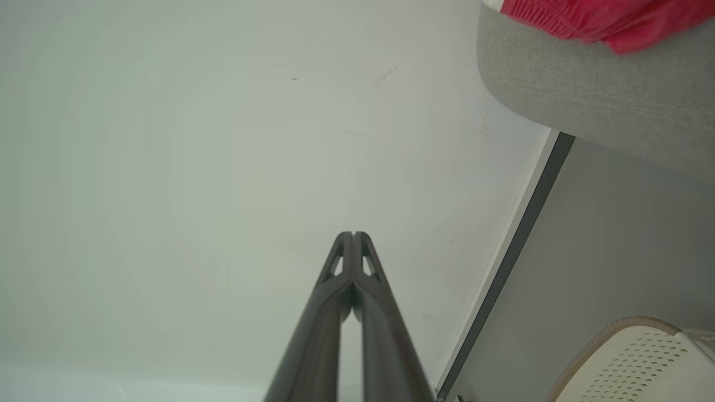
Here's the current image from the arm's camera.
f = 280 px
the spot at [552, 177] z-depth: 596 millimeters
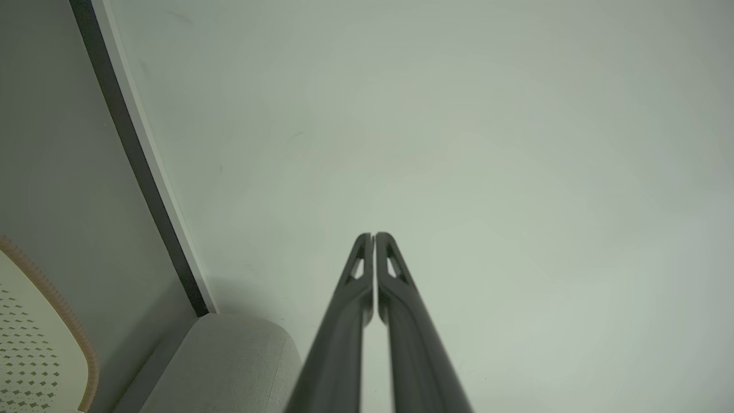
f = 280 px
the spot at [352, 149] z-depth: 585 millimeters
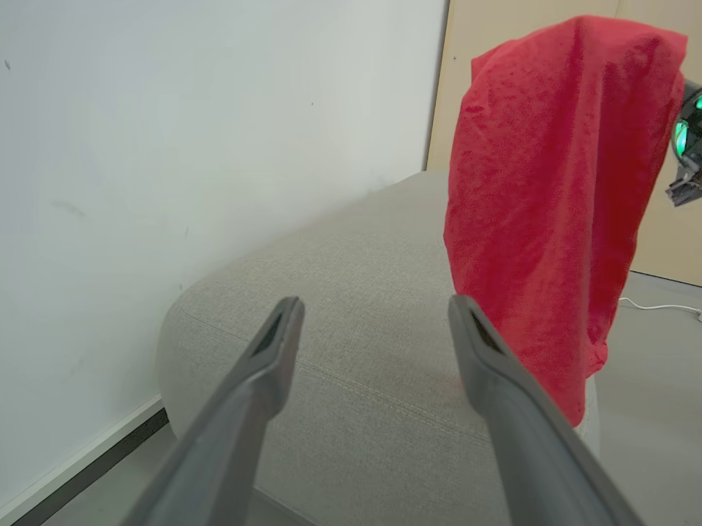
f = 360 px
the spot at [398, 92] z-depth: 1204 millimeters
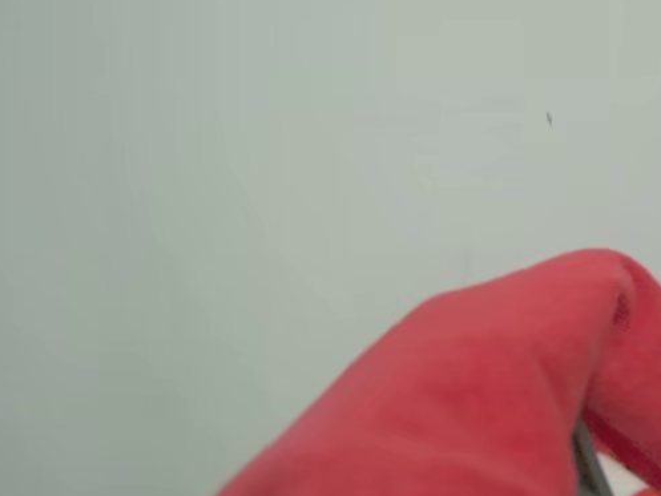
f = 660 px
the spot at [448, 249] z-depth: 570 millimeters
